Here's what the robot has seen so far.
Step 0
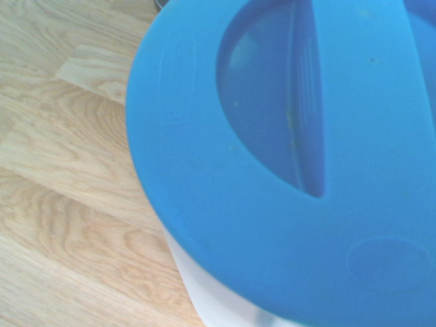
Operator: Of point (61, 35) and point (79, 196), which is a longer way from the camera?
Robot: point (61, 35)
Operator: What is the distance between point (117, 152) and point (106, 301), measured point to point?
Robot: 12.5 centimetres
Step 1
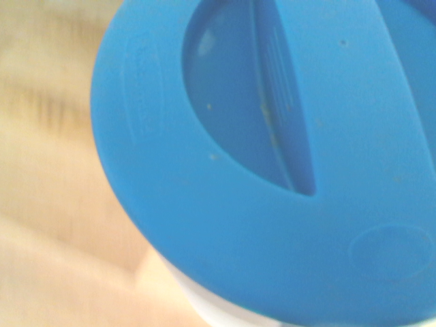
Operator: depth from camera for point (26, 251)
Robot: 38.7 centimetres
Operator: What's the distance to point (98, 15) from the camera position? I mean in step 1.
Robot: 47.1 centimetres
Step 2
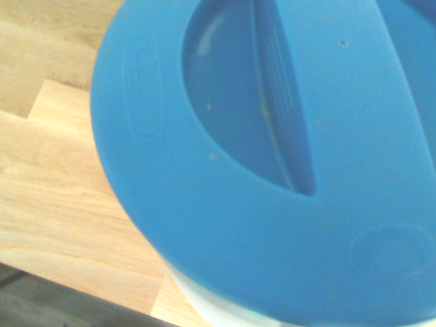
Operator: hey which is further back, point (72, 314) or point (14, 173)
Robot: point (72, 314)
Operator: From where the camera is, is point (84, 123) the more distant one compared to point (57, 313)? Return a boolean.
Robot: false
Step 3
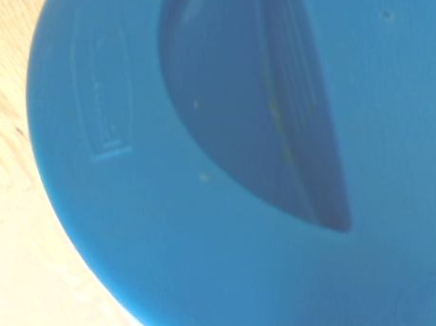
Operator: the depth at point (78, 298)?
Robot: 40.1 centimetres
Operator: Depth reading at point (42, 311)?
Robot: 39.8 centimetres
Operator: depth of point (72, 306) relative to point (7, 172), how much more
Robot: 6.1 centimetres
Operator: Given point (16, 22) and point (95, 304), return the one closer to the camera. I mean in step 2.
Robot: point (16, 22)
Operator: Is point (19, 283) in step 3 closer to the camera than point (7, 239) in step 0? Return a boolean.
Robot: false
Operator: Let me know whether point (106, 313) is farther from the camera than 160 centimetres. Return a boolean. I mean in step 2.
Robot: false
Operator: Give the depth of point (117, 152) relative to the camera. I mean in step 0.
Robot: 36.6 centimetres
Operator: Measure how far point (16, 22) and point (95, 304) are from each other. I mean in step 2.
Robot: 92.0 centimetres
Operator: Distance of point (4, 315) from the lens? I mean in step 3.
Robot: 39.2 centimetres
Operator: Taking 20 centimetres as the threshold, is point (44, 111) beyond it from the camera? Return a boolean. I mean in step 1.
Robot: true
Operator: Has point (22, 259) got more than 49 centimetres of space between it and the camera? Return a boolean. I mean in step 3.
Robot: false
